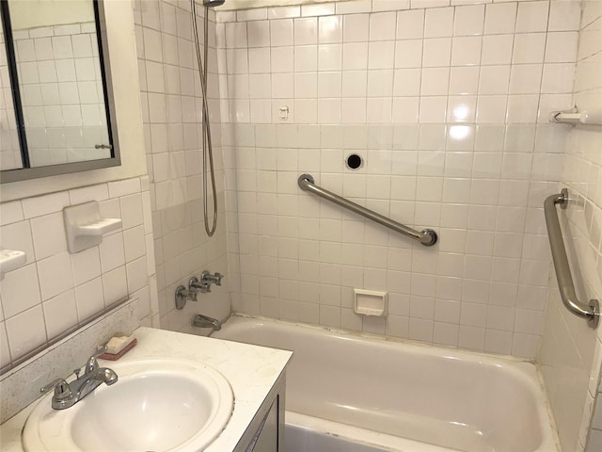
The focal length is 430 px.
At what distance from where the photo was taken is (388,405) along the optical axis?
193 centimetres

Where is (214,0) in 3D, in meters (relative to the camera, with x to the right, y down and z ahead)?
(-0.31, -0.82, 1.57)

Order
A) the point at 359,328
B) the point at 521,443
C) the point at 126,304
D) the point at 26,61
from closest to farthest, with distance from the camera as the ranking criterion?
1. the point at 26,61
2. the point at 126,304
3. the point at 521,443
4. the point at 359,328

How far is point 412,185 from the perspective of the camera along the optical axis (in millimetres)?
1790

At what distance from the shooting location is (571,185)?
1.48 metres

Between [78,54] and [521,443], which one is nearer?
[78,54]

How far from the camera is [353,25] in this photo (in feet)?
5.66

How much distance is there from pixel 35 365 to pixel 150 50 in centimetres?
103

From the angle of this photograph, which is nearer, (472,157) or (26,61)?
(26,61)

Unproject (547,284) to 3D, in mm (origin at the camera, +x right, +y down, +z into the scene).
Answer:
(991, 236, 1727)

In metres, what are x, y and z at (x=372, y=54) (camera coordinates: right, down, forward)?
(0.29, -0.69, 1.73)

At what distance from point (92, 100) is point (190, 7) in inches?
30.3

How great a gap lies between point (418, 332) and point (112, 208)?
1.40 metres

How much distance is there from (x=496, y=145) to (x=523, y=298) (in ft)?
2.10

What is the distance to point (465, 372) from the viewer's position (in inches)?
72.4

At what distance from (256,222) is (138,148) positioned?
85 cm

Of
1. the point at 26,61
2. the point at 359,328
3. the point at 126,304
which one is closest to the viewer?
the point at 26,61

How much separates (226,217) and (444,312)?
109cm

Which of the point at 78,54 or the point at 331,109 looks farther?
the point at 331,109

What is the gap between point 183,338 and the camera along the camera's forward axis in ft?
3.92

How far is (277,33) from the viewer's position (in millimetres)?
1815

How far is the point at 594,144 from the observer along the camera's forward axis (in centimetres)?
124

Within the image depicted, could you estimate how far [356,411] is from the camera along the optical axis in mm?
1931
